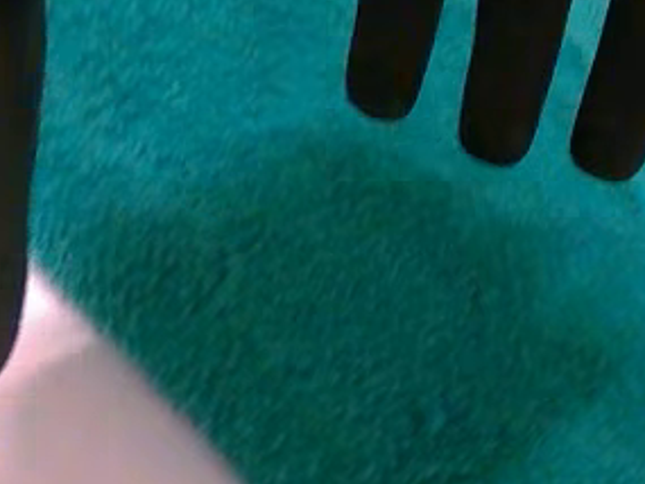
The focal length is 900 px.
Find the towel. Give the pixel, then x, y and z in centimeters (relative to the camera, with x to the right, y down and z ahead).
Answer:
(467,365), at (3.1, 2.6, 18.6)

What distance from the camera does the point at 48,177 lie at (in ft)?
0.57

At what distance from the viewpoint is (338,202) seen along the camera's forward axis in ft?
0.65

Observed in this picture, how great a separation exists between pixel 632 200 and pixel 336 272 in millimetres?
102

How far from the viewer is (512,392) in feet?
0.61

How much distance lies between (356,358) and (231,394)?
1.13 inches

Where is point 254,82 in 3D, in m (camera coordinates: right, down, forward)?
(-0.015, -0.036, 0.211)

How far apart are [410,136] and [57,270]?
0.314ft

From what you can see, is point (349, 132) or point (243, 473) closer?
point (243, 473)

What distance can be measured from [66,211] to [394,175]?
0.08 meters

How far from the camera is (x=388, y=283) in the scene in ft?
0.63

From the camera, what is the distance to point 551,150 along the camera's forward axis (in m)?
0.24

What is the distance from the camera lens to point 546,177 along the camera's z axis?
23.4cm

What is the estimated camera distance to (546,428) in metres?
0.18

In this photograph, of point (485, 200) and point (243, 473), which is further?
point (485, 200)

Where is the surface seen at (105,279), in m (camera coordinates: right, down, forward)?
(-0.039, 0.007, 0.166)

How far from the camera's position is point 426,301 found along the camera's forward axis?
192mm
